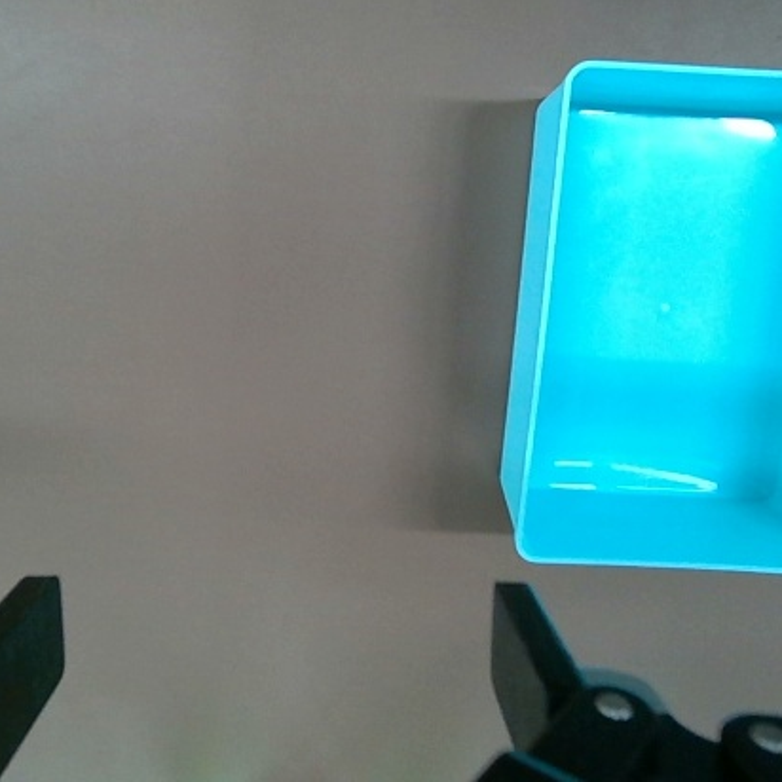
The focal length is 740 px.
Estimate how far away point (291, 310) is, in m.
0.561
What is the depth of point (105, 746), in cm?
63.4
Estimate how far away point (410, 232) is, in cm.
54.9
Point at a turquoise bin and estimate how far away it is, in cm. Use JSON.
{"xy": [727, 283], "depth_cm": 54.9}
